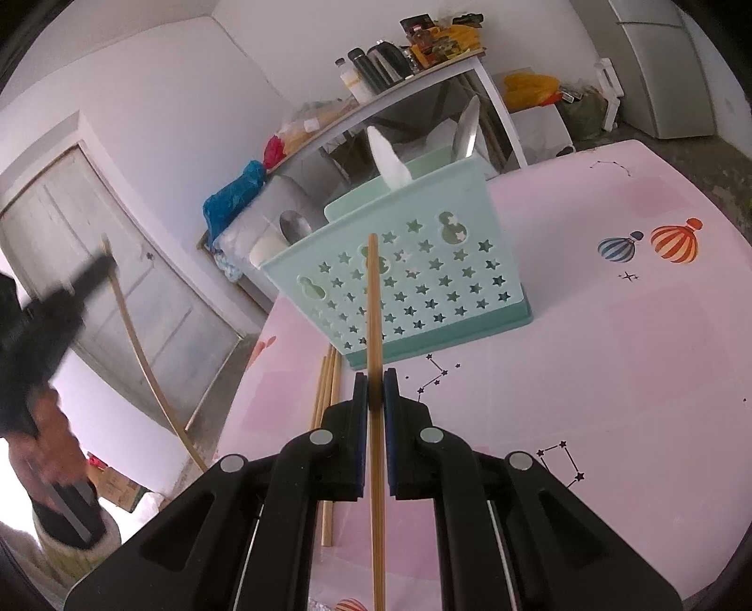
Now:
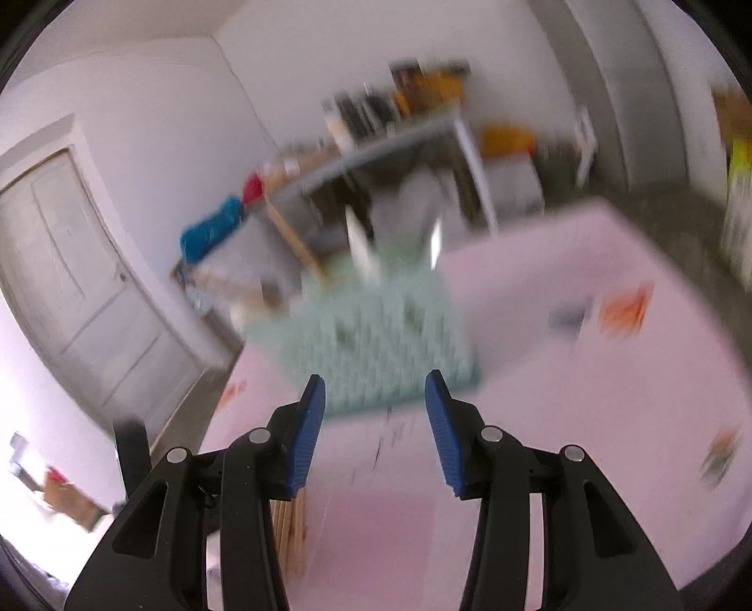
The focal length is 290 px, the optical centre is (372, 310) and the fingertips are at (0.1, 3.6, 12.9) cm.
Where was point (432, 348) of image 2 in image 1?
[476, 281]
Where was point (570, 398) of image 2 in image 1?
[632, 333]
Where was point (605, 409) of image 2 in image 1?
[670, 344]
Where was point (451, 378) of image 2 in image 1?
[498, 315]
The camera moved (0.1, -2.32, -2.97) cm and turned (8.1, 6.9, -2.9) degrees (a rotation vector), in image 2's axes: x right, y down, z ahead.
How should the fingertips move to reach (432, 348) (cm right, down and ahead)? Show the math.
Same point in image 1: (476, 281)
Lens distortion: too large to triangulate
Estimated depth: about 23.3 cm
Right of the camera = (x - centre x) * depth / focal length = (432 - 372) * 23.3 / 290 = 4.8 cm
Down from the camera = (y - centre y) * depth / focal length = (348 - 310) * 23.3 / 290 = 3.1 cm
Offset = (right, down, depth) - fingertips = (4.8, 3.1, 23.3) - (0.1, 3.6, 12.9) = (4.7, -0.5, 10.4) cm
Between the fingers? no
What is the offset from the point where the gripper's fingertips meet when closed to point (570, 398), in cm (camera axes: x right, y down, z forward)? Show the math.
Same point in image 1: (632, 333)
Lens distortion: too large to triangulate
Estimated depth: about 19.5 cm
Right of the camera: about 16.8 cm
Down from the camera: about 7.4 cm
Offset = (right, down, depth) - fingertips = (16.8, 7.4, 19.5) - (0.1, 3.6, 12.9) = (16.7, 3.8, 6.6) cm
Between the fingers? no
